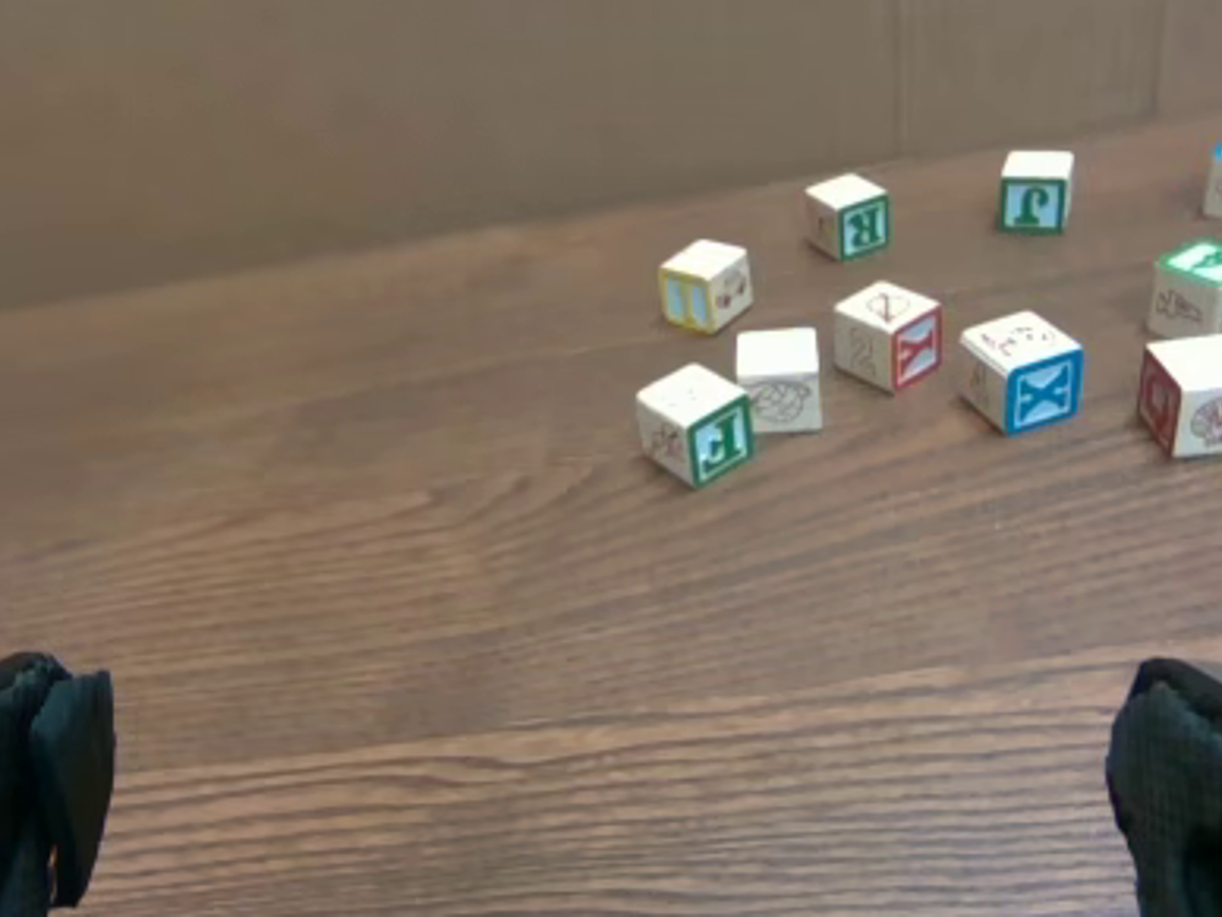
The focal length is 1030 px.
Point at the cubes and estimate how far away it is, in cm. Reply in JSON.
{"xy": [1018, 373], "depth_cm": 36.3}
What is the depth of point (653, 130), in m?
0.612
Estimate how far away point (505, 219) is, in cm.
64.8
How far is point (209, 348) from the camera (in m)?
0.561
